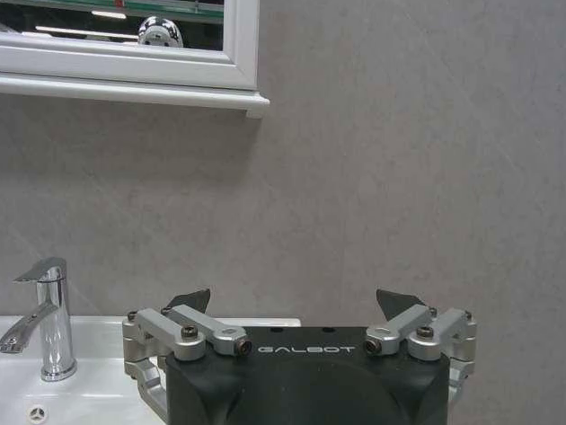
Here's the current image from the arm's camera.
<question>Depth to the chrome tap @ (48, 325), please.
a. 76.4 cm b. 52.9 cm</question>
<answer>b</answer>
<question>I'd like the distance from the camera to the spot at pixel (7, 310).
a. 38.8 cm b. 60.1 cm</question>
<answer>b</answer>
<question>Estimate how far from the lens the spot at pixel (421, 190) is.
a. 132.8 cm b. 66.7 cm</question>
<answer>b</answer>
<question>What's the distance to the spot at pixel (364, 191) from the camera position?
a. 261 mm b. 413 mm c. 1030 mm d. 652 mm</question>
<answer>d</answer>
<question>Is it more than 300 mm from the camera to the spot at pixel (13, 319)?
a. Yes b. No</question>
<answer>a</answer>
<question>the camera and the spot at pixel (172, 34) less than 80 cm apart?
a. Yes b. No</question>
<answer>a</answer>
